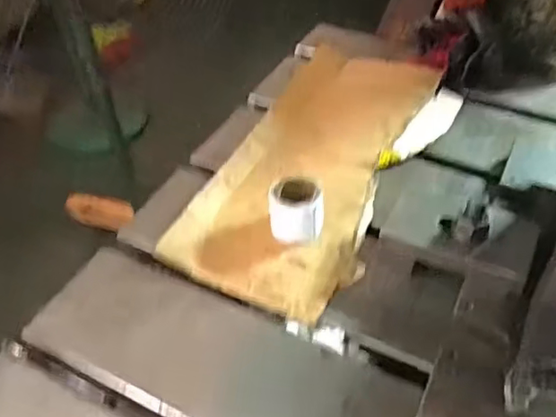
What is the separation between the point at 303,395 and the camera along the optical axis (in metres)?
0.53

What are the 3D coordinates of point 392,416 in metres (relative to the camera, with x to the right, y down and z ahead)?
(0.101, 0.184, 0.509)

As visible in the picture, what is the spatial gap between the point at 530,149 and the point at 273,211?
0.33 meters

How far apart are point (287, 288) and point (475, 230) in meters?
0.20

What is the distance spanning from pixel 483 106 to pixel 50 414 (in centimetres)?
65.4

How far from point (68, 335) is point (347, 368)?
27.2cm

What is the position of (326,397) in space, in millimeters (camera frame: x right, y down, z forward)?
(45, 172, 526)

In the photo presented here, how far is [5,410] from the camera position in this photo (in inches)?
20.68

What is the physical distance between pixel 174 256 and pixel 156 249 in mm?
23

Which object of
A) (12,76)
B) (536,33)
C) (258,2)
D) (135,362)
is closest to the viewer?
(135,362)

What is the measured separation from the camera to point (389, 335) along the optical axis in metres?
0.59

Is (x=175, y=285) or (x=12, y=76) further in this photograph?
(x=12, y=76)

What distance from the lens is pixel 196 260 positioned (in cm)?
64.4

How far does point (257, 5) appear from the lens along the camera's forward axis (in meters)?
2.16

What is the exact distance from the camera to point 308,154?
29.60 inches

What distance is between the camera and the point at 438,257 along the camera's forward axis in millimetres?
590

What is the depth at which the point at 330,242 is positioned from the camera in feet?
2.14

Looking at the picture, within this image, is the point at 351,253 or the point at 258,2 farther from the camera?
the point at 258,2

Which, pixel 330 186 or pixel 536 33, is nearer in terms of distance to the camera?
pixel 330 186

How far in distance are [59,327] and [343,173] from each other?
0.37 m

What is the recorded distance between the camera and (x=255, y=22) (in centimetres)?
218.2

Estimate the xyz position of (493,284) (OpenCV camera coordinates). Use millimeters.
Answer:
(215, 76, 570)

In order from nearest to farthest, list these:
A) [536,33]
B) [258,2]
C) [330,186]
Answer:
[330,186], [536,33], [258,2]
